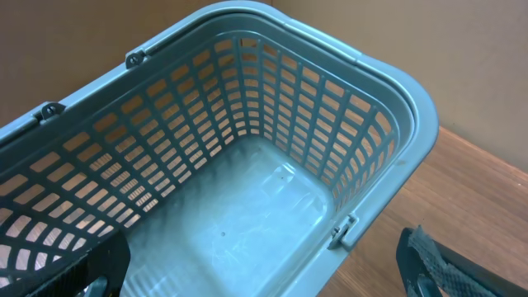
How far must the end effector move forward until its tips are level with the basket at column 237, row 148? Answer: Around 15.6 in.
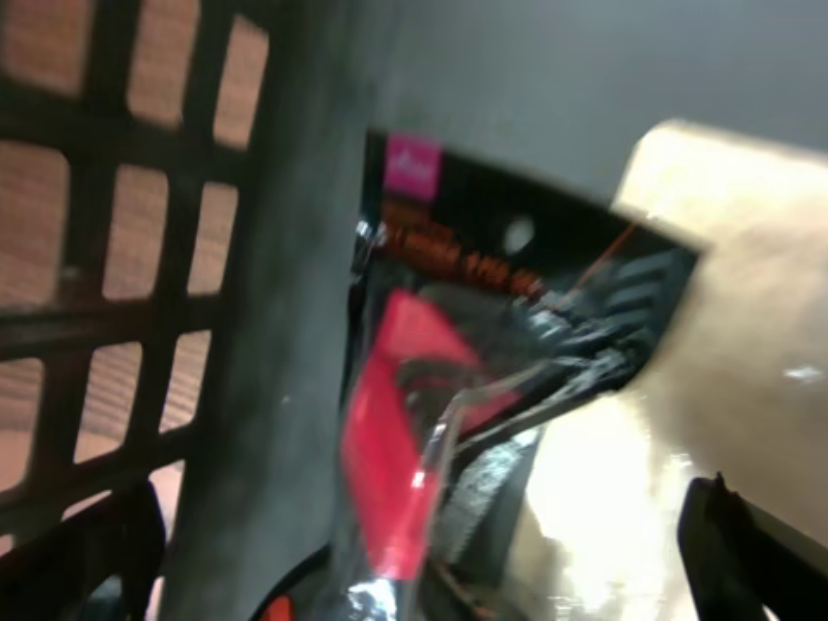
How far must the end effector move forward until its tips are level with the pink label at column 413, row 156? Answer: Around 2.5 in.
